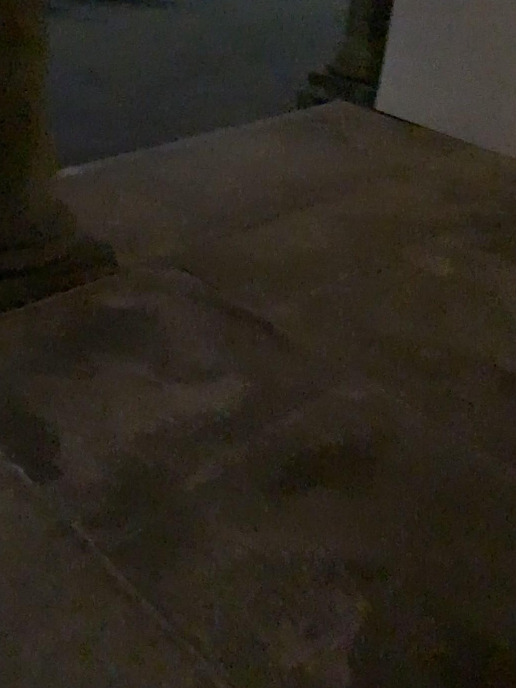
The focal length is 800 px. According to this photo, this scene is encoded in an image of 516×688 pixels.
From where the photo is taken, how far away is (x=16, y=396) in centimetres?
223

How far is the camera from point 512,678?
1.63 meters

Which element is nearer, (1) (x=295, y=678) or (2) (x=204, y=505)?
(1) (x=295, y=678)

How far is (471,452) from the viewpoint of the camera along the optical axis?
2199 mm

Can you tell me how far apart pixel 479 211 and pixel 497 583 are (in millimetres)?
2128

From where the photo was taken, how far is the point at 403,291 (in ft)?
9.56

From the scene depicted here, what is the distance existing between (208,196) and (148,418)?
1.55m

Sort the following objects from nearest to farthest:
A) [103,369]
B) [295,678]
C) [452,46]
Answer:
1. [295,678]
2. [103,369]
3. [452,46]

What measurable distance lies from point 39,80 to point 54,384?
94 cm

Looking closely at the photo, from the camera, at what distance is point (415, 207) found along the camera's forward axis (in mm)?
3552

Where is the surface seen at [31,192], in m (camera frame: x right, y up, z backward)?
(-0.74, 0.49, -2.57)

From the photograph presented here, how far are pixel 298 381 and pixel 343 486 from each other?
0.45m

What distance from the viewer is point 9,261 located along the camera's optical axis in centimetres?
257

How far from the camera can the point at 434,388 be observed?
242 centimetres

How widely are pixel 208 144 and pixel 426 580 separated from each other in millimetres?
2785

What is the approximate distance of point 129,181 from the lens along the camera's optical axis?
358 cm

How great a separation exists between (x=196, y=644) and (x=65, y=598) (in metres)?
0.30

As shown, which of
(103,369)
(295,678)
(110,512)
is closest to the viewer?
(295,678)

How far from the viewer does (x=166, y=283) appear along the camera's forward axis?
2814 millimetres

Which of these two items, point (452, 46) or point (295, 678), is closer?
point (295, 678)

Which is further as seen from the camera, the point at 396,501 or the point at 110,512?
the point at 396,501

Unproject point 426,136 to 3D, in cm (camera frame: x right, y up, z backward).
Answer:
(92, 114, -436)

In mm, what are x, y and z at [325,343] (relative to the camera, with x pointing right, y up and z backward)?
(216, 2, -2583)
